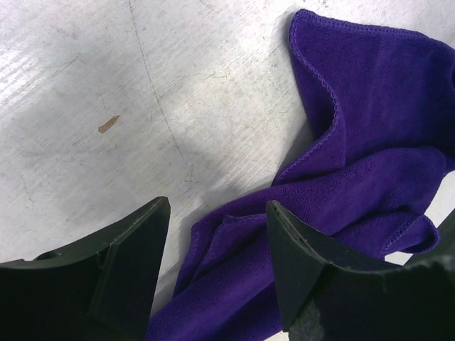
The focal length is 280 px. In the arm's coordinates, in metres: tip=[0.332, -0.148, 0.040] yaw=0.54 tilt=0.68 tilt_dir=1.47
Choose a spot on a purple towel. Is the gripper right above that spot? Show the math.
Purple towel: at (377, 88)
Going straight down, the gripper lands at: (198, 187)
Offset right in the image ≈ 0.144 m
Offset up in the image ≈ 0.056 m
Image right, in the arm's axes = (cos(yaw), sin(yaw)) = (cos(0.54), sin(0.54)) = (0.858, 0.514)
Image up, in the arm's axes = (-sin(yaw), cos(yaw)) = (-0.514, 0.858)
Move = offset right × image right + offset up × image up = 0.144 × (0.858, 0.514) + 0.056 × (-0.514, 0.858) = (0.095, 0.122) m
New position = tip + move = (0.332, -0.148) + (0.095, 0.122) = (0.427, -0.026) m
Length of the move = √(0.095² + 0.122²) = 0.155 m
Lined up (within 0.02 m)? 0.155 ≥ 0.02, so no
